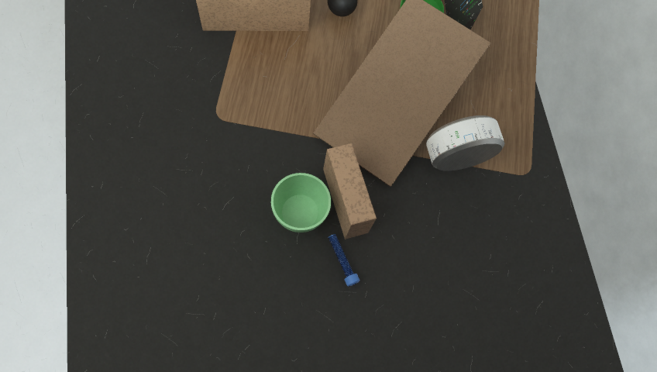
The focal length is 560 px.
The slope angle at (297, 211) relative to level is 0 deg.
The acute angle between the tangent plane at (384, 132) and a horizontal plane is 18 deg.
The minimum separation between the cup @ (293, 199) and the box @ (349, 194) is 0.009 m.
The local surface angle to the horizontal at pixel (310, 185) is 77 deg.
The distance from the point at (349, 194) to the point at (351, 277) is 0.095 m.
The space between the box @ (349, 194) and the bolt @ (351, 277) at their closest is 0.008 m.
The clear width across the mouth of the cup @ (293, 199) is 0.061 m.
